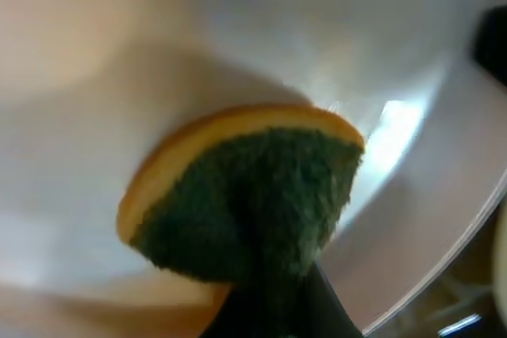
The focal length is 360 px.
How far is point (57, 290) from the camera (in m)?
0.094
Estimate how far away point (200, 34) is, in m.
0.082
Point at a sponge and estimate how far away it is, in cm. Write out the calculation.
Pixel: (235, 200)
Edge pixels: (196, 279), (281, 104)
Size in the image = √((281 - 196)² + (279 - 104)²) = 195 px
Actual size ≈ 5.1 cm
Depth = focal length · actual size / size in the image = 360 · 5.1 / 195 = 9.4 cm
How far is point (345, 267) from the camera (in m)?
0.112
